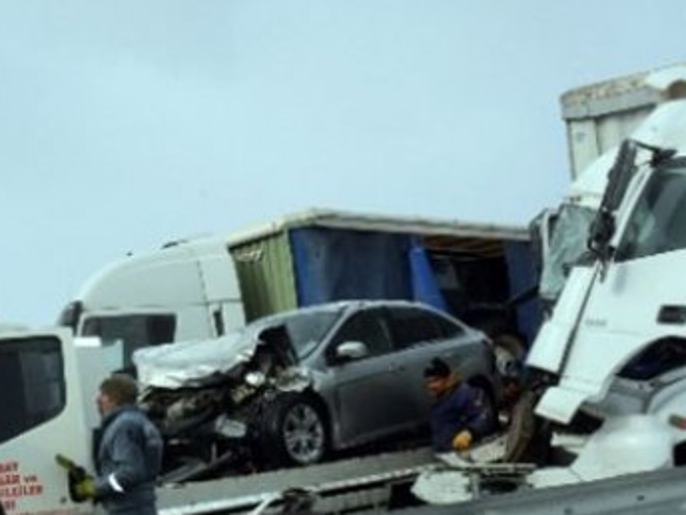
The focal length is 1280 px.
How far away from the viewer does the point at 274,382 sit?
9952 millimetres

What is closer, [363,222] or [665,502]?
[665,502]

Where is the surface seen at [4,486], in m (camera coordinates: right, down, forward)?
(-1.81, 1.22, 6.76)

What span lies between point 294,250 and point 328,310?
3.42 meters

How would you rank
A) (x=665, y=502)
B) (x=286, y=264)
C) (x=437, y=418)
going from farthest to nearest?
(x=286, y=264) → (x=437, y=418) → (x=665, y=502)

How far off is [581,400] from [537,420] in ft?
3.39

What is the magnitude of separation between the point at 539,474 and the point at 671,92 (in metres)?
3.21

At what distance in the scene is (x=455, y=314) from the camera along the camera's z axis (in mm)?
16927

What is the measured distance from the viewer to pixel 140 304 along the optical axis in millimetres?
13334

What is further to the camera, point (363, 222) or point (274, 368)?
point (363, 222)

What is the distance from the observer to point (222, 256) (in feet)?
47.2

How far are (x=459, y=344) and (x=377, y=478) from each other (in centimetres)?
408

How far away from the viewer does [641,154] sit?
7.76m

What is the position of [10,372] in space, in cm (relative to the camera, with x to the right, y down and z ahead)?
(-186, 64, 710)

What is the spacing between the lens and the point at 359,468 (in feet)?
28.9

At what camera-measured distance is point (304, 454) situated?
9.78 meters

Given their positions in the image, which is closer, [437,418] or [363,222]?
[437,418]

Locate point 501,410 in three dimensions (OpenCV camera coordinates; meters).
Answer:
(1.16, 1.12, 9.54)

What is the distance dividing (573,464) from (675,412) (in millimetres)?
635

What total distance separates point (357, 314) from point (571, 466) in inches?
161

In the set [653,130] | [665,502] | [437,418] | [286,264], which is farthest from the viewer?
[286,264]

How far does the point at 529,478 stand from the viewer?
23.3 ft

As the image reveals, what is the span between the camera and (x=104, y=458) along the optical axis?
6.89 metres
